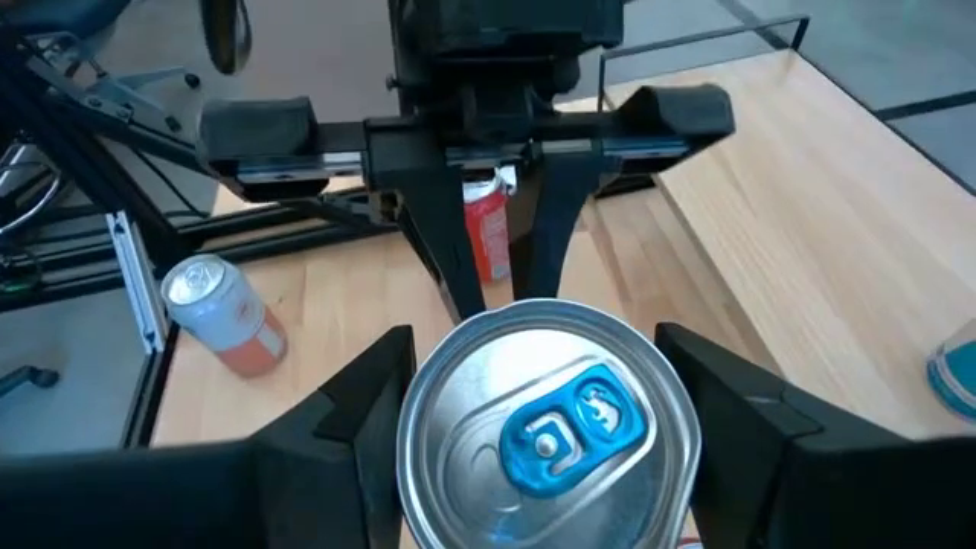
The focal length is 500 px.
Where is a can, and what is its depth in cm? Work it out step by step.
Location: (551, 435)
Endpoints: (398, 423), (697, 423)
Apparent size = 697 - 398 = 299 px
True size ≈ 4.8 cm
Depth = focal length * true size / apparent size = 500 * 4.8 / 299 = 8.0 cm
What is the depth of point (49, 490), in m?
0.035
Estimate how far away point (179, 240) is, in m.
0.574
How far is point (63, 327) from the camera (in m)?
1.737
